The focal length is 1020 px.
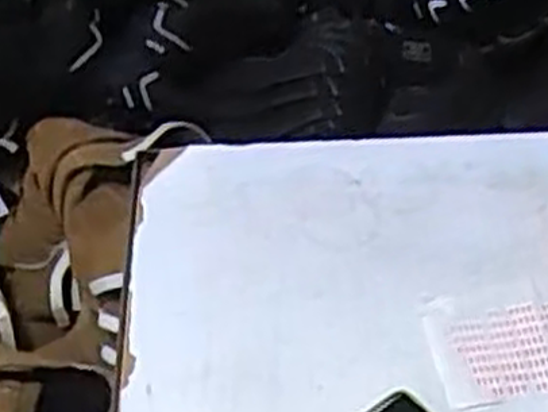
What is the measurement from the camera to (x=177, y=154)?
3.107ft

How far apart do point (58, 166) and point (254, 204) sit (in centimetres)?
78.2

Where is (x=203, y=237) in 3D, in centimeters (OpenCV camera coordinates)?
(-6.0, 2.6, 87.1)

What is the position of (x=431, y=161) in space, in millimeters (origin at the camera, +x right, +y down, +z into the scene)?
(147, -42, 948)

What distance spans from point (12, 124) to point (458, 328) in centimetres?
126.0

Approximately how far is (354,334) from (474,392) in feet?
0.341

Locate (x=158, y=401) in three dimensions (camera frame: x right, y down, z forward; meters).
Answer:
(-0.085, 0.144, 0.758)

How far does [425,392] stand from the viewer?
748 mm

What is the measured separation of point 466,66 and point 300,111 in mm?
311

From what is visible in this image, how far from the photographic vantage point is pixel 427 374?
0.758 metres

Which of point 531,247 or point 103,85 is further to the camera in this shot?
point 103,85

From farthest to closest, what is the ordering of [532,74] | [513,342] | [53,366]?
1. [532,74]
2. [53,366]
3. [513,342]

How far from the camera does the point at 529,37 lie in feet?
5.574

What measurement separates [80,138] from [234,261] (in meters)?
0.894

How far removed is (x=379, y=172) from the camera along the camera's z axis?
935 millimetres

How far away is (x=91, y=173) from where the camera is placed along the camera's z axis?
1580 millimetres

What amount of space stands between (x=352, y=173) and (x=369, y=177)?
0.051ft

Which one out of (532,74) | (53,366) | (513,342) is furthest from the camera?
(532,74)

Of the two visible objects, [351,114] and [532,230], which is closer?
[532,230]

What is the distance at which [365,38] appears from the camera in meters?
1.587

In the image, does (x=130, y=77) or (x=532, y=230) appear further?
(x=130, y=77)

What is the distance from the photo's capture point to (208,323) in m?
0.800

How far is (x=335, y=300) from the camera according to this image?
0.819 metres
